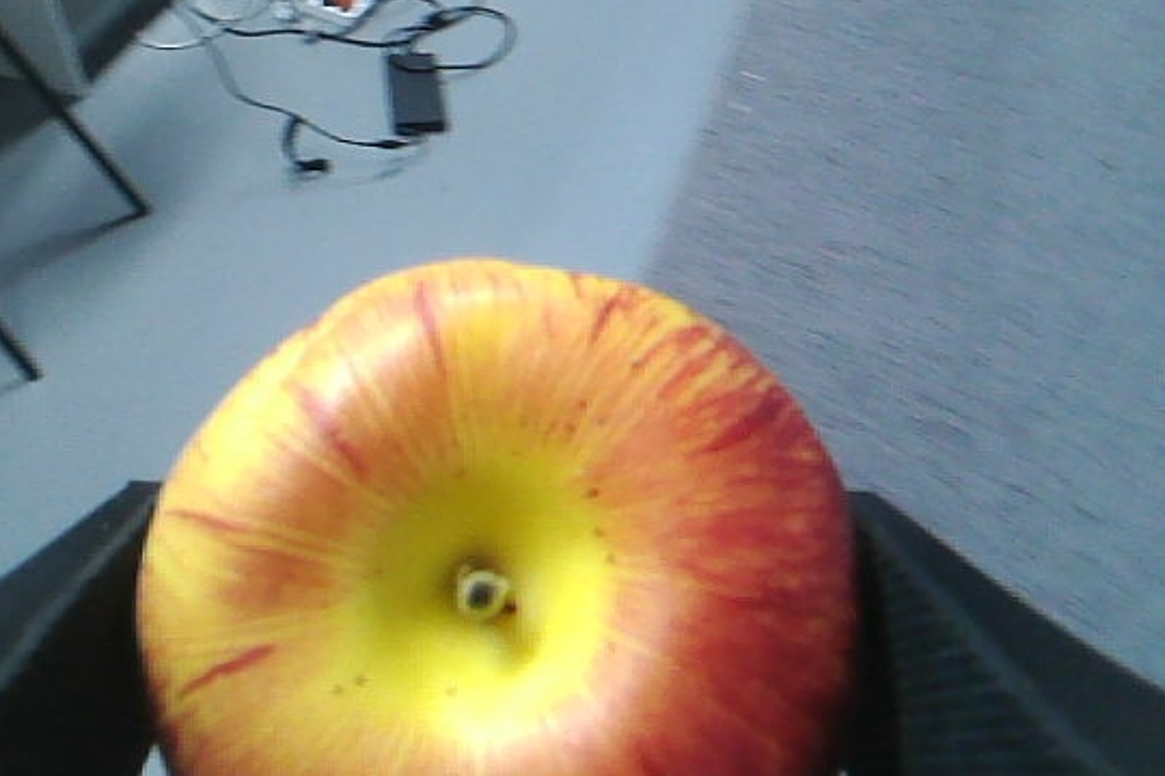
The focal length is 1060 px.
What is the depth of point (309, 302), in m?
1.642
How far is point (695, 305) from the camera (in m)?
0.530
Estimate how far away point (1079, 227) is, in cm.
57.7
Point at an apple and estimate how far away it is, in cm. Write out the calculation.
Position in the image: (512, 464)
Edges: (145, 553), (851, 553)
Size in the image = 851 - 145 = 706 px
Real size ≈ 6.4 cm
Depth = focal length · real size / size in the image = 1060 · 6.4 / 706 = 9.6 cm
